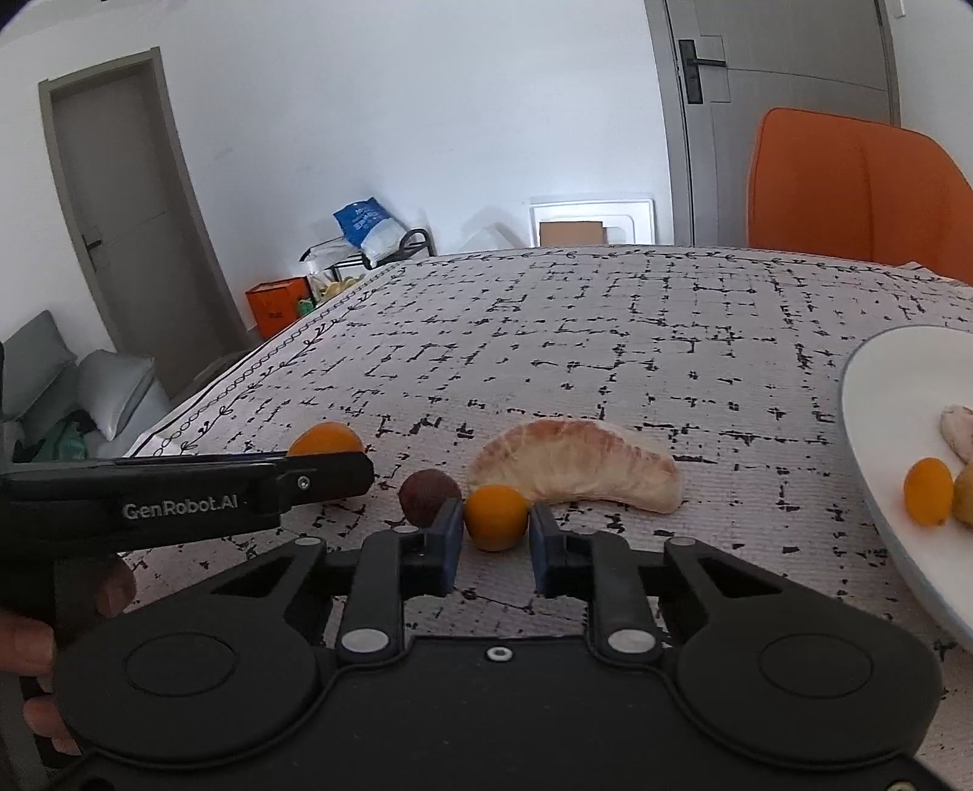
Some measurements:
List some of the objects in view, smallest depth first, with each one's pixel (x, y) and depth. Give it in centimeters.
- peeled citrus segment: [547, 460], 17.9 cm
- brown cardboard box: [578, 233], 155.1 cm
- blue plastic bag: [367, 225], 170.6 cm
- orange cardboard box: [273, 305], 218.8 cm

